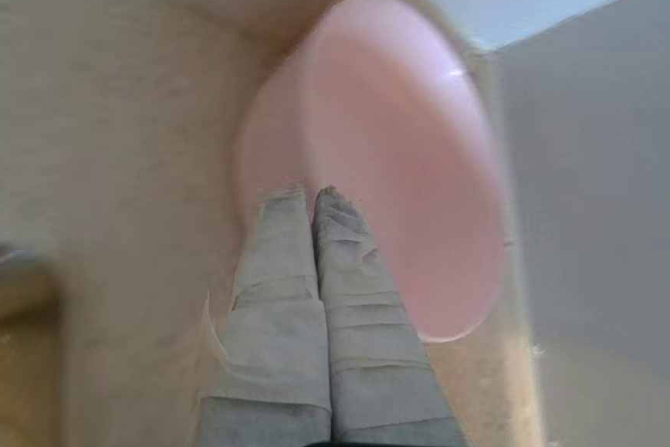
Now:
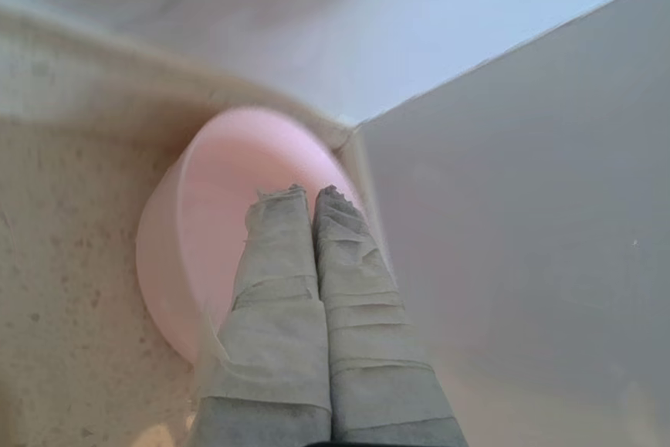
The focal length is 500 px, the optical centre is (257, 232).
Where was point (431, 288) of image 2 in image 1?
[562, 246]
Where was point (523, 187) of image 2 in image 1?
out of view
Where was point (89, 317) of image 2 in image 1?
[180, 215]
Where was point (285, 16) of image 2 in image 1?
out of view
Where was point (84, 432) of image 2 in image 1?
[164, 342]
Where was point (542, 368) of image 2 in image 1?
out of view
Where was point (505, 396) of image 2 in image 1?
[646, 381]
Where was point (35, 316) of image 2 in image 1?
[123, 202]
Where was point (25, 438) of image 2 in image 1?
[101, 335]
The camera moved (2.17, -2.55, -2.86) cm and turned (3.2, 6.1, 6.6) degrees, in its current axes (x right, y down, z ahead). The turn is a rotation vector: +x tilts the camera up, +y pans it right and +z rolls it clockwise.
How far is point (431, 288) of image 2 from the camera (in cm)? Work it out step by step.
In image 1: (562, 246)
Lens distortion: small
Corrected for the turn = (562, 246) rotated by (-3.2, -6.1, -6.6) degrees = (495, 242)
Disparity in x = 495 − 431 = 64 px
Pixels from centre = 495 − 257 = 238 px
Depth = (focal length × move right − pixels from centre × move ahead) ÷ disparity = (500 × 2.17 − 238 × (-2.86)) ÷ 64 = (1085 − (-680.68)) ÷ 64 = 1765.68 ÷ 64 = 27.6 cm
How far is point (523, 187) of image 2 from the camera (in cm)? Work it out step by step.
In image 1: out of view, so can't triangulate
Depth by eye ≈ 23.8 cm
